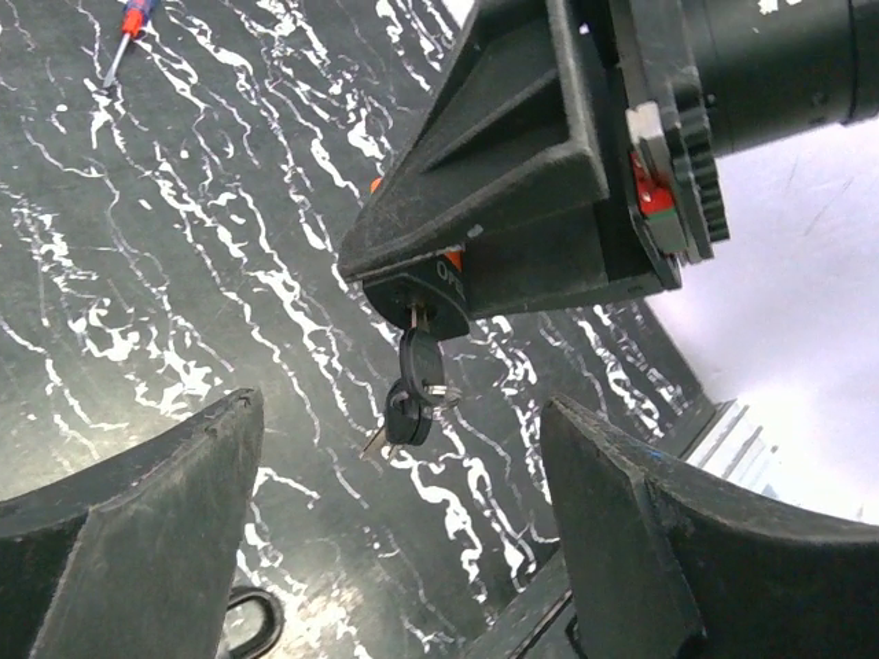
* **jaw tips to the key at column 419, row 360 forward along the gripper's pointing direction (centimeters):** 3
